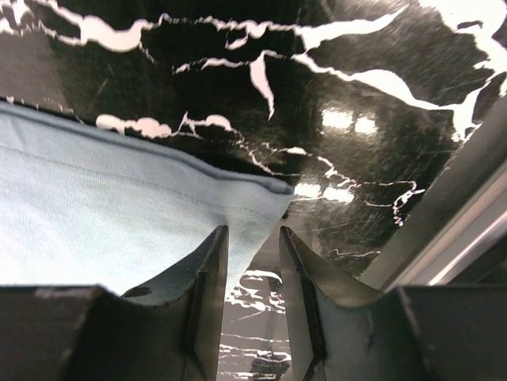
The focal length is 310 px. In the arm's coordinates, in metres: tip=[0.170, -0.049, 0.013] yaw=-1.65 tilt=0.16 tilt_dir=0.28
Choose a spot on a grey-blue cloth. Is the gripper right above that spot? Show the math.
Grey-blue cloth: at (104, 208)
Spot straight below the gripper: (253, 230)
Offset right in the image ≈ -0.071 m
Offset up in the image ≈ 0.011 m
Image right, in the arm's axes = (cos(yaw), sin(yaw)) = (cos(-1.65), sin(-1.65)) = (-0.079, -0.997)
Image up, in the arm's axes = (-sin(yaw), cos(yaw)) = (0.997, -0.079)
Move = offset right × image right + offset up × image up = -0.071 × (-0.079, -0.997) + 0.011 × (0.997, -0.079) = (0.017, 0.070) m
Target = tip + move = (0.170, -0.049) + (0.017, 0.070) = (0.187, 0.021) m
Distance to move = √(0.017² + 0.070²) = 0.072 m
Lined up (within 0.02 m)? 0.072 ≥ 0.02, so no
